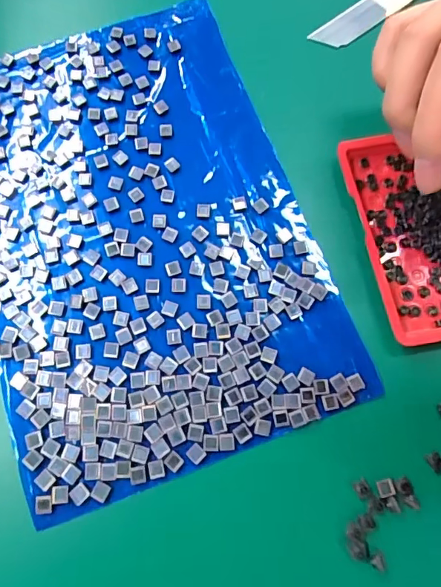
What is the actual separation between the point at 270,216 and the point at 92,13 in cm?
29.6

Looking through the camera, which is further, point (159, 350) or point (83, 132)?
point (83, 132)

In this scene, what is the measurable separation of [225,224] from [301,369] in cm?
7.3

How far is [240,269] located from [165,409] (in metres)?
0.068

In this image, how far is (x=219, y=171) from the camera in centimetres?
22.1

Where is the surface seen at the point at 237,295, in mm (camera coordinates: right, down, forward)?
(7, 0, 204)

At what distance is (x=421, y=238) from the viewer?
0.701 feet

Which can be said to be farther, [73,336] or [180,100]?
[180,100]

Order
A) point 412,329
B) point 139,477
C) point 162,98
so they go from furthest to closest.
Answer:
point 162,98 > point 412,329 > point 139,477

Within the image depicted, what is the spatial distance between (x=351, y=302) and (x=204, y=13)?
0.584 feet

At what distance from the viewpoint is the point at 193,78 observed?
9.26 inches

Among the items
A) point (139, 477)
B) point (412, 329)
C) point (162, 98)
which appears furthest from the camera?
point (162, 98)

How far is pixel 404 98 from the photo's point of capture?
0.566 feet

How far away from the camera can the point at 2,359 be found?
19.1 cm

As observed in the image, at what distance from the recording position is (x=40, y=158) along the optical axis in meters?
0.217

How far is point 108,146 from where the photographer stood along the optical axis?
22.2 cm

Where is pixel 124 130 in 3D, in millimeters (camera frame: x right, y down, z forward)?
(-49, -83, 224)

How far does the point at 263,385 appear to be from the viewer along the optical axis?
194 mm

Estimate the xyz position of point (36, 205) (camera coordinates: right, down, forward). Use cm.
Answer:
(-8.9, -4.3, 21.3)

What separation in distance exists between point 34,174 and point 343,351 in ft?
0.550

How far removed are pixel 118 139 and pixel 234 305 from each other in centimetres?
10.3

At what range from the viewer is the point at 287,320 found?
0.661 ft
